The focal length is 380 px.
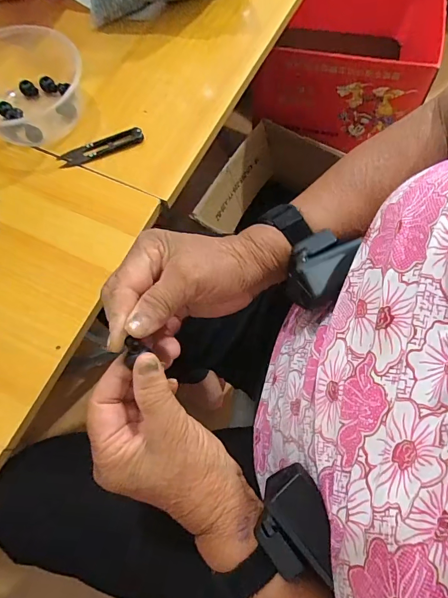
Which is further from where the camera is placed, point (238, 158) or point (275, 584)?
point (238, 158)

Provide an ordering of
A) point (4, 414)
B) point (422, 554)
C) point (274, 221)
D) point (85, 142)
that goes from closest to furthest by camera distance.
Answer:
point (422, 554), point (274, 221), point (4, 414), point (85, 142)

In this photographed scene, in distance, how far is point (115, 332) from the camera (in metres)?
0.25

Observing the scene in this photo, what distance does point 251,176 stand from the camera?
955 mm

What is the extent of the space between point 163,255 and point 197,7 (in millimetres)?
454

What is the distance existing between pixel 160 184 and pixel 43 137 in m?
0.16

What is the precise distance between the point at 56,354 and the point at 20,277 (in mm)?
98

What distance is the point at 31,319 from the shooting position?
405 millimetres

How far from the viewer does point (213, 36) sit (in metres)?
0.53

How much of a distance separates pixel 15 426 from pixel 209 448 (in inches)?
9.05

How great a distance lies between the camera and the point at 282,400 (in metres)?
0.28

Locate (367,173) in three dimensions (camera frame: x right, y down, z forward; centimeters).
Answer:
(11.3, -9.7, 29.3)

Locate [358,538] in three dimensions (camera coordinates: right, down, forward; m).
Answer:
(0.062, 0.112, 0.163)

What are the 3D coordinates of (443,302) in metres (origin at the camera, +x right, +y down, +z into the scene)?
(0.106, 0.002, 0.173)

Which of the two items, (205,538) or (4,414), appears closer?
(205,538)

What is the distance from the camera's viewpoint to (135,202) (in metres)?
0.45

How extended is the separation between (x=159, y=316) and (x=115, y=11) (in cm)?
48.6

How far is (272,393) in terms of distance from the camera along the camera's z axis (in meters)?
0.30

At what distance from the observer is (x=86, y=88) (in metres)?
0.51

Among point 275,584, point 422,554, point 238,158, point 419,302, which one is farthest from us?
point 238,158

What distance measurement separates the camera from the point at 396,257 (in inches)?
7.79

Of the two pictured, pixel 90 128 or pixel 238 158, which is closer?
pixel 90 128

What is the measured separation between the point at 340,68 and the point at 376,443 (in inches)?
30.07
